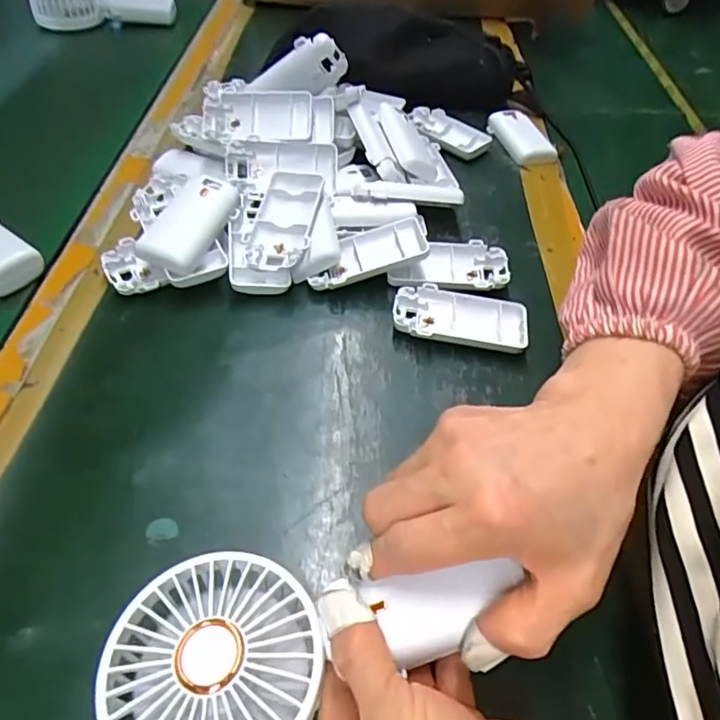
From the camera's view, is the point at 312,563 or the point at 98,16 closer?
the point at 312,563

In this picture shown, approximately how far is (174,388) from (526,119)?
481 millimetres

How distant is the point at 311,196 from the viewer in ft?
1.435

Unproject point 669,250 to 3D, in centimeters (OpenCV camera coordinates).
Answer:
(14.4, -5.1, 25.6)

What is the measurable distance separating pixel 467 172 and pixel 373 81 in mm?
158

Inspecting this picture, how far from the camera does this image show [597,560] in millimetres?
203

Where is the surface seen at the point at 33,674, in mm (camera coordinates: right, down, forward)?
(-147, 141, 244)

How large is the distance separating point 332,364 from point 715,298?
220 millimetres

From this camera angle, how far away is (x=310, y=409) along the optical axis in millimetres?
348

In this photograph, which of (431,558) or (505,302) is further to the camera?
(505,302)

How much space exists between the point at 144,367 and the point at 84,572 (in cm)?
13.4

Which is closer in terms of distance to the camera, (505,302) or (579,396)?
(579,396)

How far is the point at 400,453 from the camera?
0.334m

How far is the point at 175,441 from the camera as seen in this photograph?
32.5cm

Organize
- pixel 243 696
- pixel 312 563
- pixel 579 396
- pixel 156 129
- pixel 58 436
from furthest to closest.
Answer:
pixel 156 129 > pixel 58 436 > pixel 312 563 > pixel 579 396 > pixel 243 696

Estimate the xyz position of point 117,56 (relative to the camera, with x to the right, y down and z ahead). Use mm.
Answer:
(-382, -477, 861)

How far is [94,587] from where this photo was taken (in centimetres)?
27.2

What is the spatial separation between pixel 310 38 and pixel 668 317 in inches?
14.98

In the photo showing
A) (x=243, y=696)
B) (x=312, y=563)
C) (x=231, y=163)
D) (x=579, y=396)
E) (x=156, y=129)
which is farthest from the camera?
(x=156, y=129)

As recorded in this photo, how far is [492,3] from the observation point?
86.5cm

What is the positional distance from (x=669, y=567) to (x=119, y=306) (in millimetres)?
371

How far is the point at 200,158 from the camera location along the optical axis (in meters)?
0.516

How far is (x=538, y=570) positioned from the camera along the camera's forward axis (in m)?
0.202
